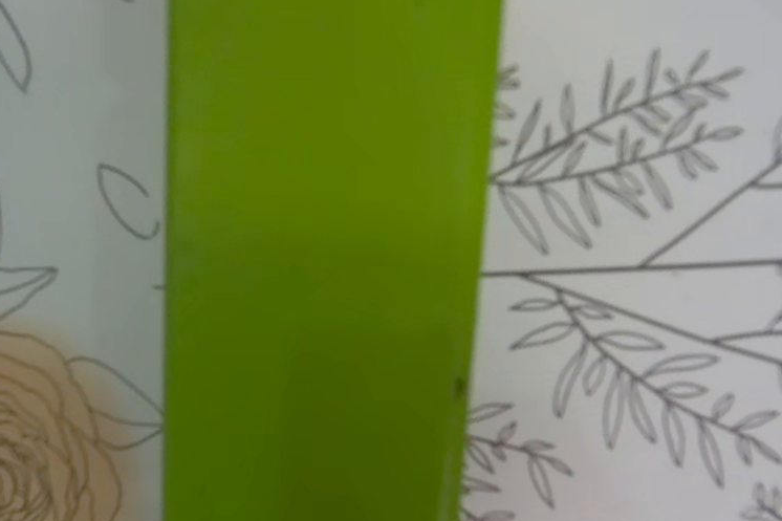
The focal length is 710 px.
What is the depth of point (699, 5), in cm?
8.7
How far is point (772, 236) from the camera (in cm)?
9.2
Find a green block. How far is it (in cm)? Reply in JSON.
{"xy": [330, 34], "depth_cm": 6.2}
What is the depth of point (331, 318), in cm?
6.6
